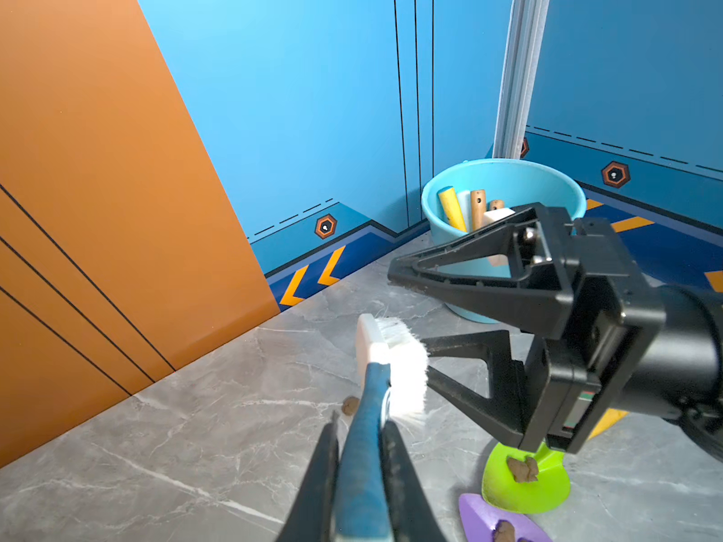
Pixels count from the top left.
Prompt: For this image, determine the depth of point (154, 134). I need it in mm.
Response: 363 millimetres

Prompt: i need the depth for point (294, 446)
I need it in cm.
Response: 40.5 centimetres

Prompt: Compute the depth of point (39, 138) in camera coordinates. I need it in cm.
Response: 31.4 centimetres

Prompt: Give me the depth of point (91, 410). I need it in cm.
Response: 49.2 centimetres

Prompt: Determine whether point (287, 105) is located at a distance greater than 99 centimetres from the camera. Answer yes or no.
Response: No

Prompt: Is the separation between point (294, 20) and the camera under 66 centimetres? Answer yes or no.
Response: Yes

